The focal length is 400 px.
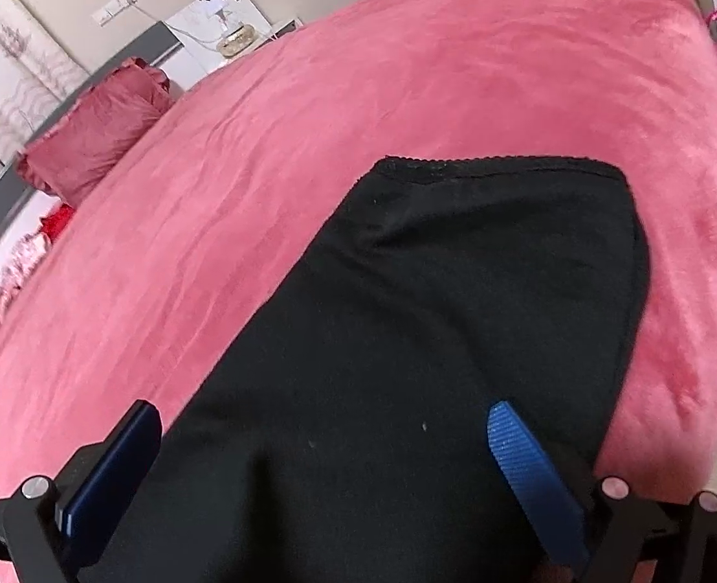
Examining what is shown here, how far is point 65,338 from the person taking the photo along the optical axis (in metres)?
0.405

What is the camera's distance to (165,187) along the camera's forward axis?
534mm

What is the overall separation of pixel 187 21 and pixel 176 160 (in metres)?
1.369

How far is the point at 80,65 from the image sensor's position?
1.203 m

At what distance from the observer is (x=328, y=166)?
0.295 metres

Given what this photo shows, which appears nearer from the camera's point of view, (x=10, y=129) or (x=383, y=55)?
(x=383, y=55)

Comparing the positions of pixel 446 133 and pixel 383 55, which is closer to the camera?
pixel 446 133

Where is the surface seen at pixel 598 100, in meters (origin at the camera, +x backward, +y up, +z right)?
(-0.192, 0.114, 0.149)

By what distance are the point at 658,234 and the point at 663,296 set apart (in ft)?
0.104

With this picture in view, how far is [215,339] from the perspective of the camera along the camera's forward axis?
234 millimetres

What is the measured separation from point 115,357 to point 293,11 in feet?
6.053

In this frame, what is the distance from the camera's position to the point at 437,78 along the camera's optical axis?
30.3 cm

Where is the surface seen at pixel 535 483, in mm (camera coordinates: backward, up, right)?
(-86, -48, 46)

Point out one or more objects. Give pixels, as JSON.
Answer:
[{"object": "pants", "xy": [453, 314]}]

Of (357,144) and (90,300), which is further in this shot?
(90,300)

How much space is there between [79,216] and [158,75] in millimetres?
753

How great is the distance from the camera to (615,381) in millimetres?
105

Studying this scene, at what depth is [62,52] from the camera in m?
1.119
